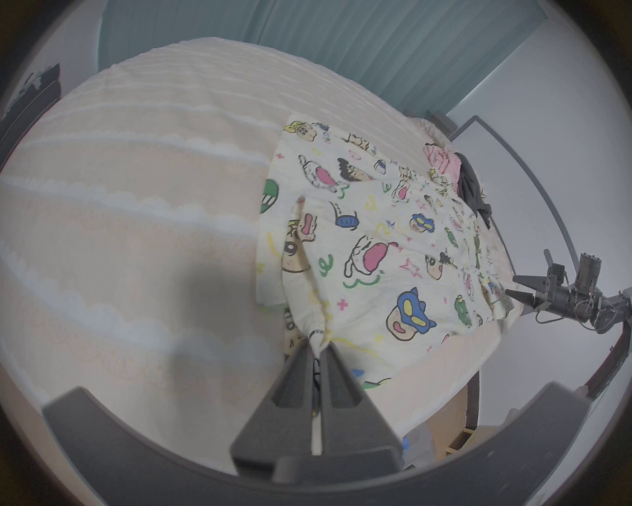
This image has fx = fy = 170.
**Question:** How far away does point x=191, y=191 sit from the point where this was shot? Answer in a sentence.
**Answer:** It's roughly 104mm from the lens.

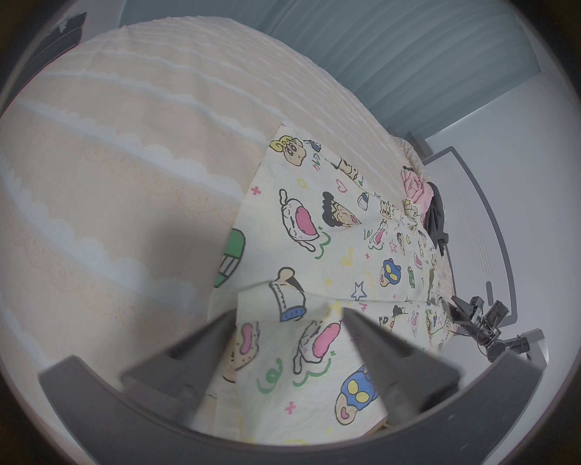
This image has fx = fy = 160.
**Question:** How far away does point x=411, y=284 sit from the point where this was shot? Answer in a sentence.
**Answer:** It's roughly 252mm from the lens.

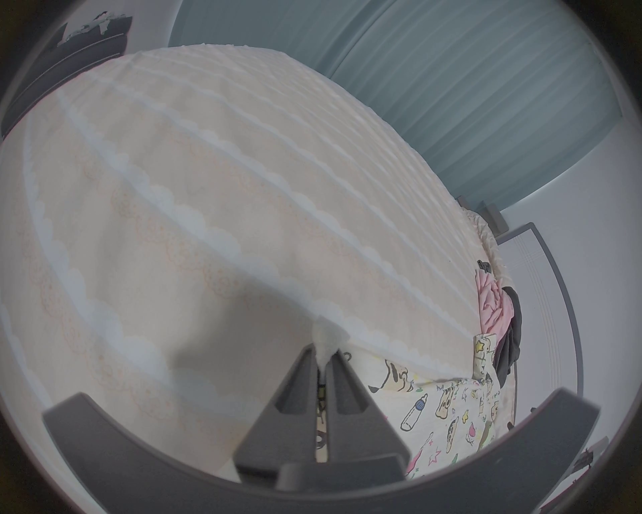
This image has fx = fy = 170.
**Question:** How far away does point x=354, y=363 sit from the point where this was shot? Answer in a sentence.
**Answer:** It's roughly 105mm from the lens.

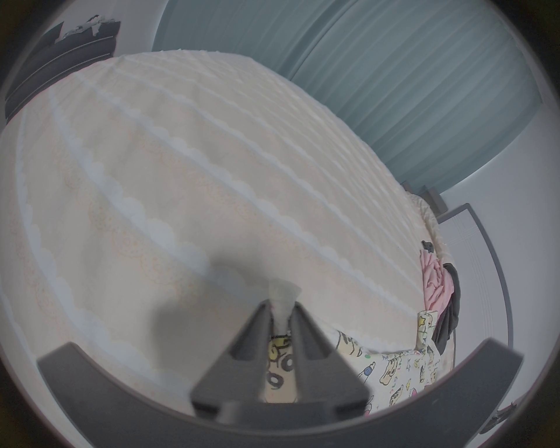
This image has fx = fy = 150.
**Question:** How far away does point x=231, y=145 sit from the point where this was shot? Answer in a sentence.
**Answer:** It's roughly 164mm from the lens.

